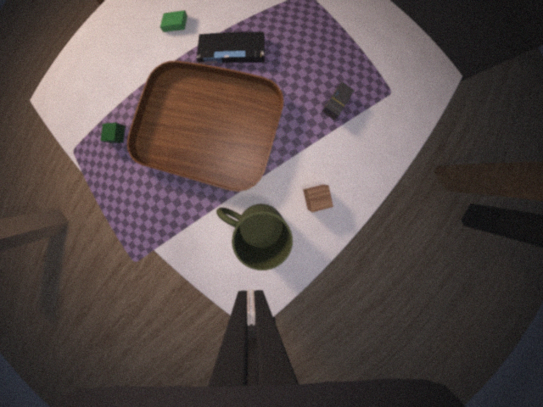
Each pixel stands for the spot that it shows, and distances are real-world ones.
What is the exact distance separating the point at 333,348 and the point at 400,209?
1025 millimetres

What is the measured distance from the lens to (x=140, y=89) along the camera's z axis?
37.7 centimetres

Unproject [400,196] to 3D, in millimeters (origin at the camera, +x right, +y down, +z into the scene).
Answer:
(807, -44, 1326)

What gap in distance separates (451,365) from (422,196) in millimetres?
1941

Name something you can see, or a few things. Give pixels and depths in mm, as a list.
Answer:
- tray (206, 124): 391 mm
- box (338, 101): 376 mm
- mug (259, 236): 414 mm
- cube (318, 197): 380 mm
- block (113, 133): 350 mm

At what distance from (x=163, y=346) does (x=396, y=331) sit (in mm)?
1703

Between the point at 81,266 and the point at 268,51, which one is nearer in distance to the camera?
the point at 268,51

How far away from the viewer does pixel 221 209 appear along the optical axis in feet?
1.12

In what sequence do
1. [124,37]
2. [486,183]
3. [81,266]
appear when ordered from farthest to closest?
[81,266] → [486,183] → [124,37]

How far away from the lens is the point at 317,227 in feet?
1.39

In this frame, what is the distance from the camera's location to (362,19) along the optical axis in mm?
389

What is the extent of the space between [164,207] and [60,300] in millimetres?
1899

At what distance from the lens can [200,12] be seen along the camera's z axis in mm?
368

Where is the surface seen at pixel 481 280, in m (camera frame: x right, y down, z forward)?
(1.900, 0.666, 1.458)

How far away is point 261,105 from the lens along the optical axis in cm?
39.4

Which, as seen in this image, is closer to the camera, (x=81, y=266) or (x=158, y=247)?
(x=158, y=247)

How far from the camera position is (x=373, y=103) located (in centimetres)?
40.8

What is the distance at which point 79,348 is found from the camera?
4.286 feet
